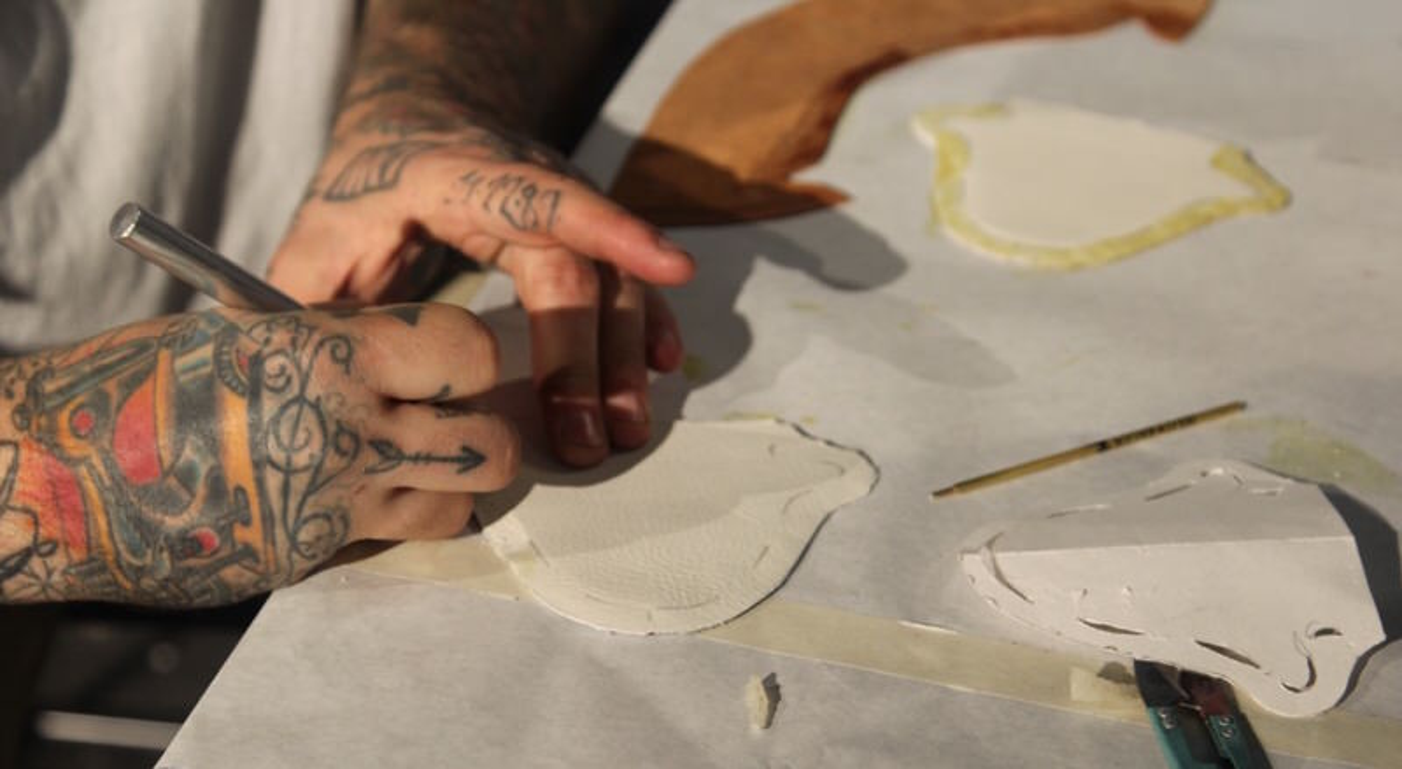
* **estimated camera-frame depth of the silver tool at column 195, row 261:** 697 millimetres.
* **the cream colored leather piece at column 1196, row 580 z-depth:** 697 millimetres.
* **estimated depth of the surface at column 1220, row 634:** 682 millimetres.
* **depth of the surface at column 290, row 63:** 996 millimetres.
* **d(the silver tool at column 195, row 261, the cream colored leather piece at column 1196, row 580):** 386 millimetres.
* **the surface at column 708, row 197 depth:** 943 millimetres.
